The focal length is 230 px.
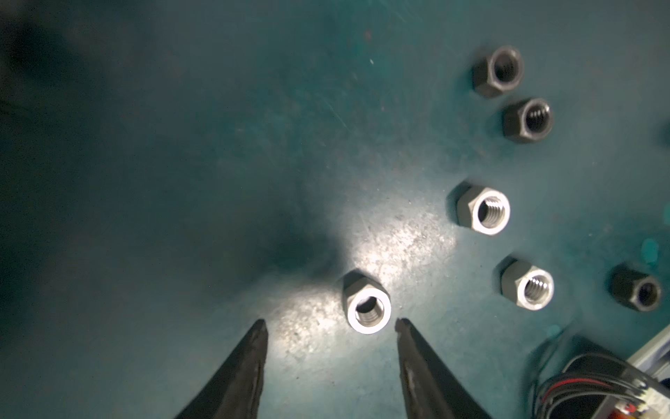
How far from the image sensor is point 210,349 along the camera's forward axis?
127 millimetres

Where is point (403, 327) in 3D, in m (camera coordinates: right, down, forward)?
(0.027, 0.044, 0.089)

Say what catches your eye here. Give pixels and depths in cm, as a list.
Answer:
- silver nut (368, 308): 13.3 cm

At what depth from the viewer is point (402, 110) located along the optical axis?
0.415 ft

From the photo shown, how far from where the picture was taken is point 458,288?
0.141 metres

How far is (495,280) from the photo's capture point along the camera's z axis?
0.472 ft

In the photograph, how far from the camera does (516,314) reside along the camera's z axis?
0.148m

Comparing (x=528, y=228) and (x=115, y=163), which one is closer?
(x=115, y=163)

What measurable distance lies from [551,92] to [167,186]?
21.6 cm

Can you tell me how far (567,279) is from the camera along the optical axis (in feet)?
0.492

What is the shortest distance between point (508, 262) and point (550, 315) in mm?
47

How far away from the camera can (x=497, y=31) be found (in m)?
0.129

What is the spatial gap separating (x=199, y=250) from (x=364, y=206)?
0.292ft

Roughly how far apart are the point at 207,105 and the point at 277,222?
0.064 meters

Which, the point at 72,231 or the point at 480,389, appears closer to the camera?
the point at 72,231

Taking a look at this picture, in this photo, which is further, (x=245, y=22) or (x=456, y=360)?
(x=456, y=360)

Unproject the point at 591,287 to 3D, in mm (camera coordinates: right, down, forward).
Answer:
(170, 52, 153)

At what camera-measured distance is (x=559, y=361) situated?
15.5 centimetres
